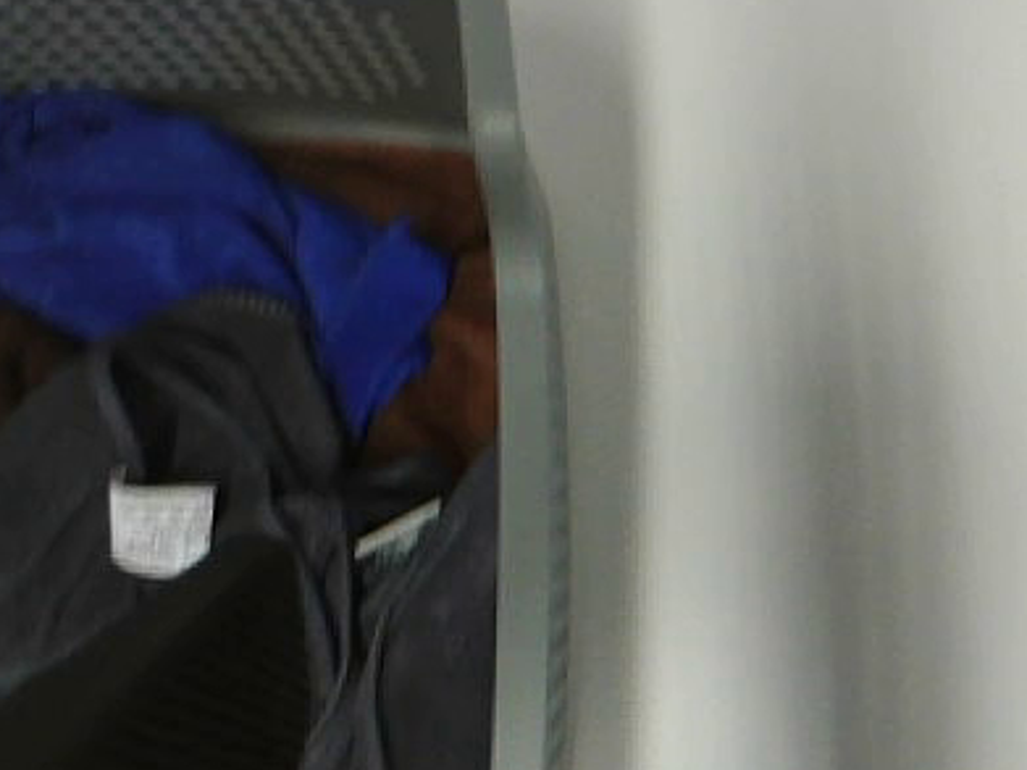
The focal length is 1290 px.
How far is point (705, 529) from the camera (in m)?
0.416
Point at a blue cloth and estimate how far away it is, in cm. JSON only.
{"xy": [87, 208], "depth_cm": 35.4}
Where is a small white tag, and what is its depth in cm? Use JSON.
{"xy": [392, 540], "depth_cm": 35.2}
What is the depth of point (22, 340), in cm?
36.8
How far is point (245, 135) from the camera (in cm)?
40.4
